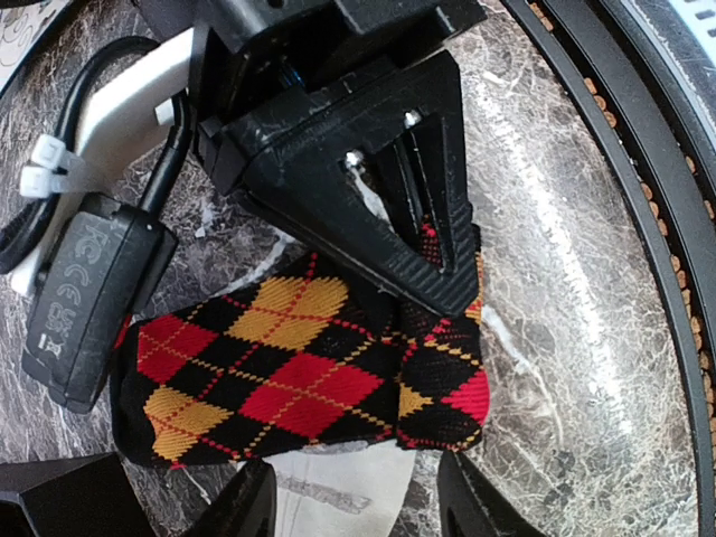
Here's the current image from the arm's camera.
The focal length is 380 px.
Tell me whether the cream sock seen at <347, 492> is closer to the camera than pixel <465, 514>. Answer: No.
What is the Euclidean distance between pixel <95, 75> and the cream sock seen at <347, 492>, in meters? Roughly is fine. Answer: About 0.17 m.
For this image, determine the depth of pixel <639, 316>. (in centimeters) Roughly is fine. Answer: About 12 cm.
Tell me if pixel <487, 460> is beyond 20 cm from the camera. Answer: No.
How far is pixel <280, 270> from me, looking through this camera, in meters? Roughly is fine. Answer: About 0.15 m.
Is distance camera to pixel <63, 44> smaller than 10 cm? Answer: No.
